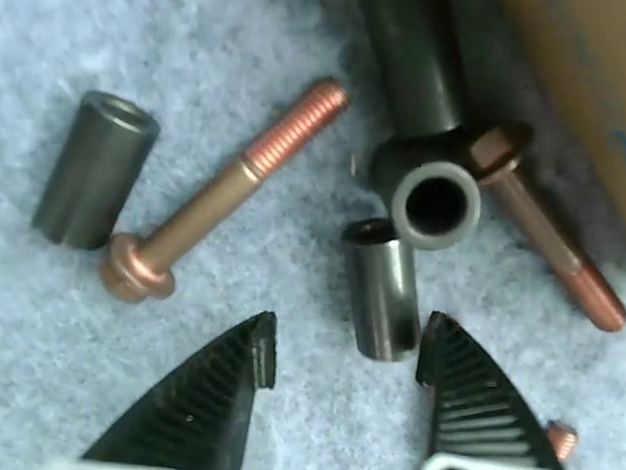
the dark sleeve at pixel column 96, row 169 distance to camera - 11 centimetres
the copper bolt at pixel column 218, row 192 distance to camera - 11 centimetres
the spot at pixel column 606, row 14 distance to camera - 7 centimetres
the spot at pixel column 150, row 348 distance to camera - 14 centimetres
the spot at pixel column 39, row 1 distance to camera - 11 centimetres
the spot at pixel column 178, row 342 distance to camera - 14 centimetres
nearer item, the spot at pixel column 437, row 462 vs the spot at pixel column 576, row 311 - The spot at pixel column 437, row 462
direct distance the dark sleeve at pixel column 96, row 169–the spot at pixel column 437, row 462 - 9 centimetres
